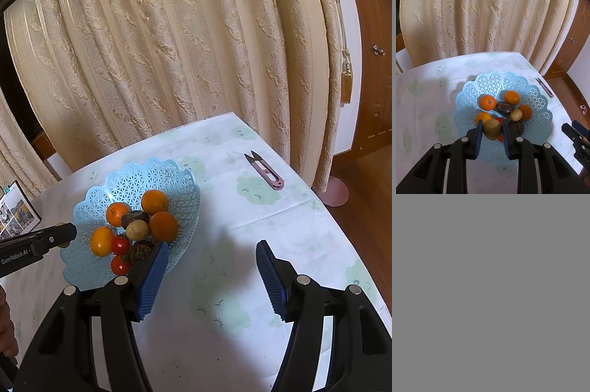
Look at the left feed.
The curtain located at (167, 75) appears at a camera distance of 48.6 centimetres.
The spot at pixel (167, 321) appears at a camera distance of 16.3 centimetres.
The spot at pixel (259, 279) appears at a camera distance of 17.0 centimetres.
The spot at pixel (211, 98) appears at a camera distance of 65.1 centimetres.
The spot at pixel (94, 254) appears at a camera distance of 23.5 centimetres.
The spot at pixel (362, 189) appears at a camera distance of 92.7 centimetres.
